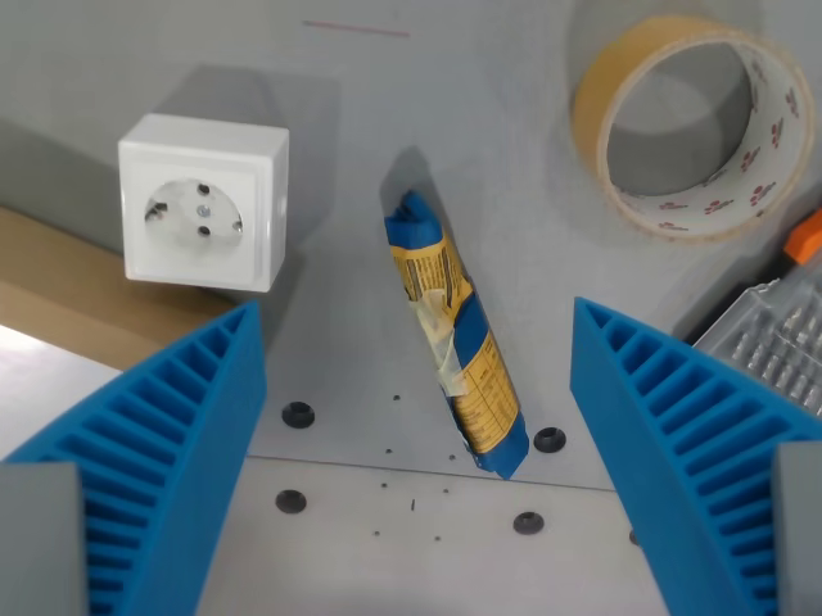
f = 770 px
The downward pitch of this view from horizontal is 63 degrees.
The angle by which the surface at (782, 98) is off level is 90 degrees.
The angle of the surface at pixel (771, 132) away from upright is 0 degrees.
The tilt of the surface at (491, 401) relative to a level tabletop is 47 degrees.
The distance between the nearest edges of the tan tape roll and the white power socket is 12 centimeters.
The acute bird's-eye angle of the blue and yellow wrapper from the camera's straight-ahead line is 18 degrees.
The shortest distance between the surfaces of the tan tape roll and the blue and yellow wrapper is 7 centimeters.
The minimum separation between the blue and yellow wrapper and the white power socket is 4 centimeters.
